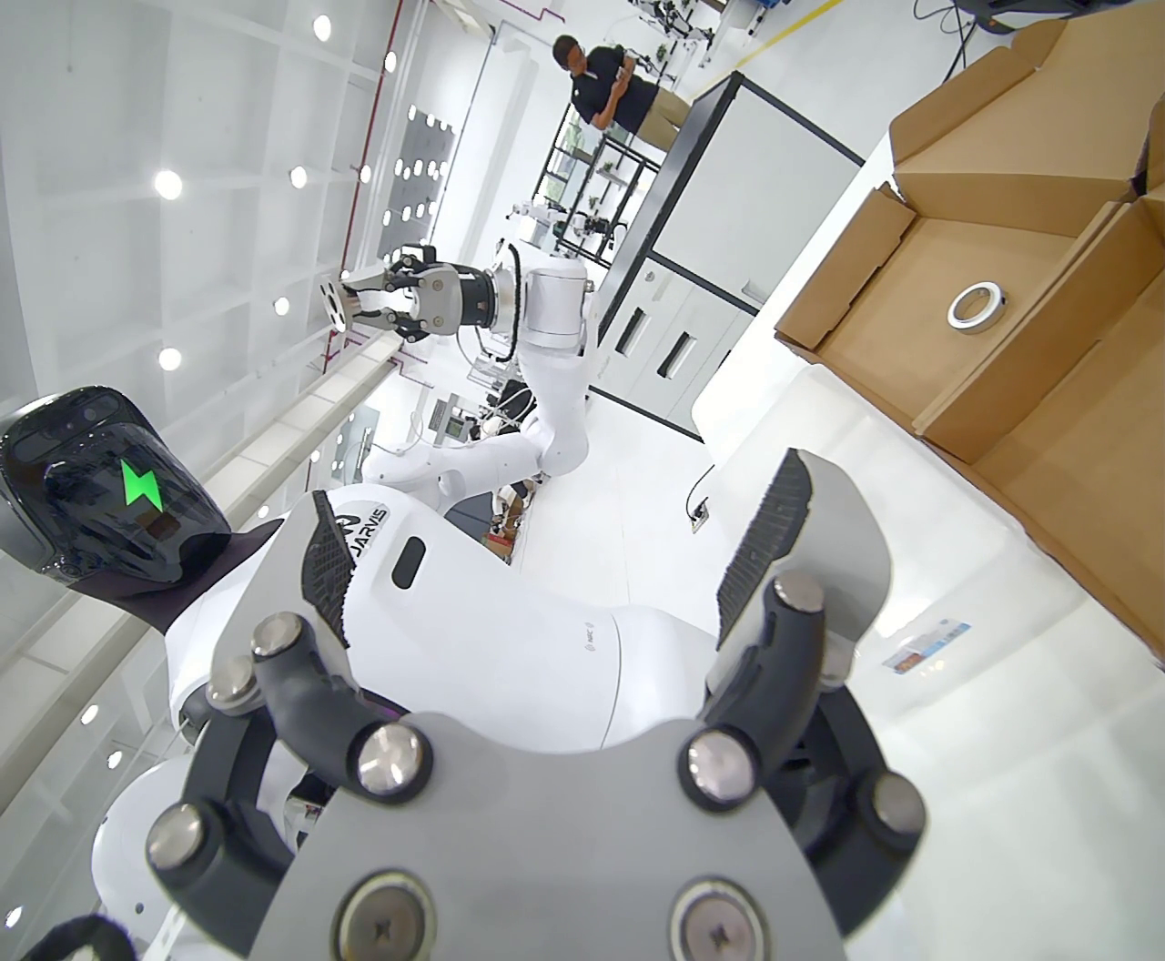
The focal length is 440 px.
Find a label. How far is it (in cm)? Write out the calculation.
Position in the image: (924, 645)
Endpoints: (890, 668), (958, 621)
Size in pixels = sqrt((958 - 890)^2 + (668 - 621)^2) = 83 px
True size: about 6.7 cm
Depth = focal length * true size / size in pixels = 440 * 6.7 / 83 = 35.5 cm
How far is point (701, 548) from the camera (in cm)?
212.3
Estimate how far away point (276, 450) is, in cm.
578.4
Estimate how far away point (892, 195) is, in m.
0.514
